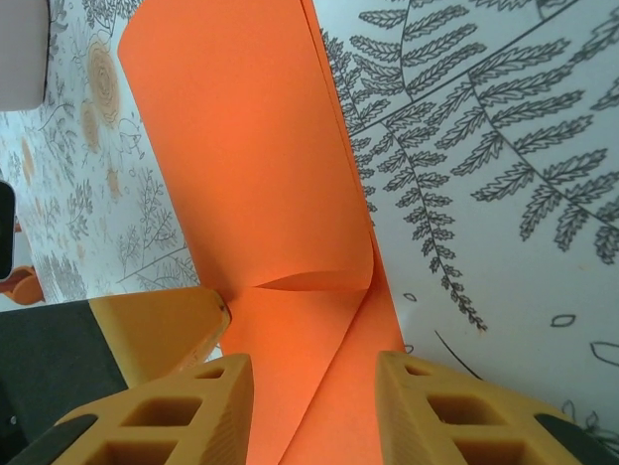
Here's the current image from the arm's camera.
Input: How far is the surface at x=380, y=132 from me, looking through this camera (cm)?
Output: 8.5cm
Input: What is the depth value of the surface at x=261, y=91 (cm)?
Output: 11.0cm
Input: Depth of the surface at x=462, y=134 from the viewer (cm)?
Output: 7.3cm
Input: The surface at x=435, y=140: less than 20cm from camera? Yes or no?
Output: yes
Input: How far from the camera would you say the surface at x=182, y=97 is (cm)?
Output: 14.3cm
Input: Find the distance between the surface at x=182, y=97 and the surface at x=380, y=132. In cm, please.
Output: 8.9cm
